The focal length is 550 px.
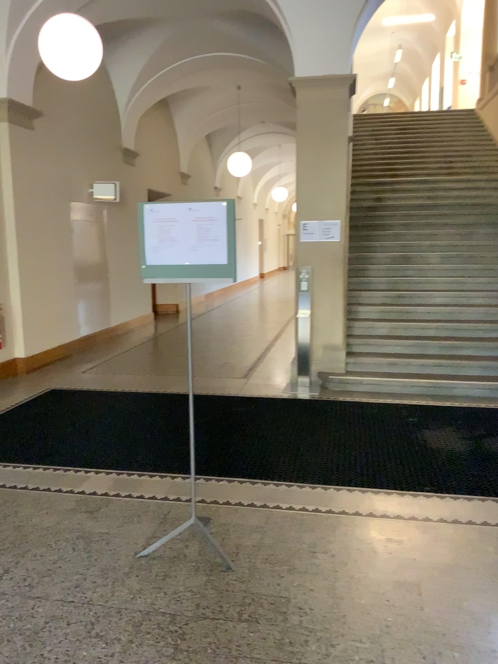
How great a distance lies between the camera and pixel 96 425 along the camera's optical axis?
482 cm

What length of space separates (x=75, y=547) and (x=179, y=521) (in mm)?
579

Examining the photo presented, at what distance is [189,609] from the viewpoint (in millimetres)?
2428

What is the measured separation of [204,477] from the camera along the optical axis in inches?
149

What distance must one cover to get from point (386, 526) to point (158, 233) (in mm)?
2042

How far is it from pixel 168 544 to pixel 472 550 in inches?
62.5

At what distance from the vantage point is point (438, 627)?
2.31 meters

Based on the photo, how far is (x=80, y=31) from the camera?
4.34 metres

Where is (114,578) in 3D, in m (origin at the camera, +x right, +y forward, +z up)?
(-0.64, 2.66, -1.22)

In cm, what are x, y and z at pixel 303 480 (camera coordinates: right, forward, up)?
(37, 373, -105)

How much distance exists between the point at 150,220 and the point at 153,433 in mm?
2378

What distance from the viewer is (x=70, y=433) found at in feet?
15.2

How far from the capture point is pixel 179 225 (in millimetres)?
2723

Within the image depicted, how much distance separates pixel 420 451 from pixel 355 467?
1.97ft

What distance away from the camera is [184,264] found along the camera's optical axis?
273cm

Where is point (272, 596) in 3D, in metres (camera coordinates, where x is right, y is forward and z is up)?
(0.11, 2.51, -1.23)

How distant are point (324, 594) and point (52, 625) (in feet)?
3.92

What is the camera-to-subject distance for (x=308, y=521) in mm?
3189
